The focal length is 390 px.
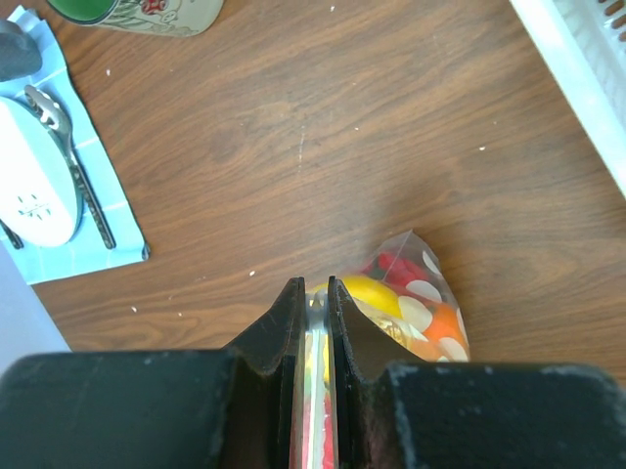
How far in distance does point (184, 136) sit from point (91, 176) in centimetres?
16.4

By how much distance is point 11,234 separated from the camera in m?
0.595

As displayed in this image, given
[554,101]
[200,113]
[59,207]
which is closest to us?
[554,101]

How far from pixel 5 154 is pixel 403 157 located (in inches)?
21.21

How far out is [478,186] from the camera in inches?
12.53

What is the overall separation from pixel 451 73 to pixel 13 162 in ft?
1.867

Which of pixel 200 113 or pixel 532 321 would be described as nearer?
pixel 532 321

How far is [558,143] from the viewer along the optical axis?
0.937ft

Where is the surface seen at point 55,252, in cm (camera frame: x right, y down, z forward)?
(-39.9, 1.8, 57.2)

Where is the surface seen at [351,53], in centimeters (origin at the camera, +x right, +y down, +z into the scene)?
(2.5, -15.5, 31.6)

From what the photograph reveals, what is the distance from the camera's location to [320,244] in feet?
1.306

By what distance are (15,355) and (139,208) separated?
1.255ft

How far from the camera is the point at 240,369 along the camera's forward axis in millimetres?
39

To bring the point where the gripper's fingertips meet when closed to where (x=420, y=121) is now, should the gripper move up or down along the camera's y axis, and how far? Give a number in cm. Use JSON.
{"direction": "up", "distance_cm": 11.6}

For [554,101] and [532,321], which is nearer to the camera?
[554,101]

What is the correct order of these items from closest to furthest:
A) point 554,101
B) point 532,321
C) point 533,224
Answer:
point 554,101, point 533,224, point 532,321

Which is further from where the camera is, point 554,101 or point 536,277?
point 536,277

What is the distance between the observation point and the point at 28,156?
504mm

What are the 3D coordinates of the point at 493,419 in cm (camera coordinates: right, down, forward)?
(1.4, 1.4, 3.0)

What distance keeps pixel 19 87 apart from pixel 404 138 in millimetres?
476

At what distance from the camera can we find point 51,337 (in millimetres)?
666

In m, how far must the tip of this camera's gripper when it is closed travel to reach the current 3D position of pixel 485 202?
0.227

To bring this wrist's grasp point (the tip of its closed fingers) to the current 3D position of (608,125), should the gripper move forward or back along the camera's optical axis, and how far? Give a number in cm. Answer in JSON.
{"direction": "forward", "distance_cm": 3.6}

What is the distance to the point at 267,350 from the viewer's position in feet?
0.262

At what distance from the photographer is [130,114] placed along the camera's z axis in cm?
42.7

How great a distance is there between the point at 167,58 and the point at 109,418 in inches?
16.74

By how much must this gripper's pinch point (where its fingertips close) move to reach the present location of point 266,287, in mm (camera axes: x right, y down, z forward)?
(-62, 37, 298)
